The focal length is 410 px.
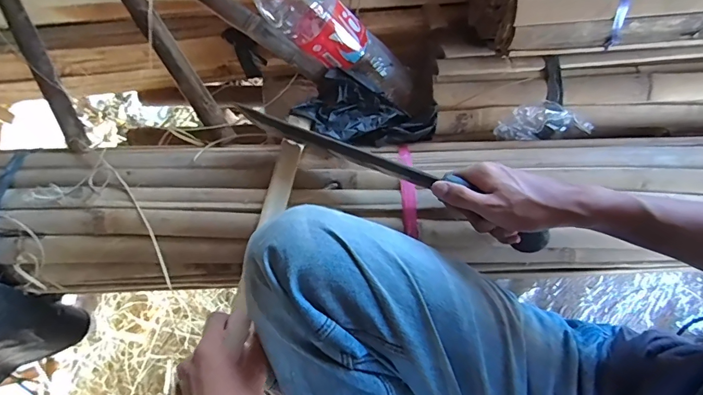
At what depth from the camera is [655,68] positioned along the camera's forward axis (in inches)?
22.47

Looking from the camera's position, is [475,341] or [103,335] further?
[103,335]

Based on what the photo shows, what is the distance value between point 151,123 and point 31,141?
1.189ft

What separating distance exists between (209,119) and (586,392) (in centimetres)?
55.0

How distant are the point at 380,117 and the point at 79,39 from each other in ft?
1.519

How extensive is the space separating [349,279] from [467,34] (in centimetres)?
44.5

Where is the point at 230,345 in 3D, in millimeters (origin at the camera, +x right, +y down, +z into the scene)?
(-123, 150, 411)

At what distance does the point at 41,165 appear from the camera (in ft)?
1.749

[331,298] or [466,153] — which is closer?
[331,298]

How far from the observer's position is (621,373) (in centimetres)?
42.0

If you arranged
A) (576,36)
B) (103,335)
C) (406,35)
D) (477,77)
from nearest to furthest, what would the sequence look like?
(576,36) < (477,77) < (406,35) < (103,335)

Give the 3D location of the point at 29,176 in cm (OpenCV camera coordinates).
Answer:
(-41.0, -2.7, 52.4)

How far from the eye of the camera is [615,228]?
1.267 ft

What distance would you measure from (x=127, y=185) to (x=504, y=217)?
45.1 centimetres

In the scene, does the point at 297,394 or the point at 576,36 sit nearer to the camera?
the point at 297,394

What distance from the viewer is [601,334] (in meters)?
0.470

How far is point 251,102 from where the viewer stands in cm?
71.0

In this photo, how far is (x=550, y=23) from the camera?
506mm

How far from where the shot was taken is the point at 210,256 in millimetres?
515

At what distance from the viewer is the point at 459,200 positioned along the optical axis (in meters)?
0.423

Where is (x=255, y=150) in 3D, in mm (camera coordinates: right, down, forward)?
(-129, -62, 545)

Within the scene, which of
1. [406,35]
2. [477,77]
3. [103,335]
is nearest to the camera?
[477,77]

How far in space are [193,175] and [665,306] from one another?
696 mm
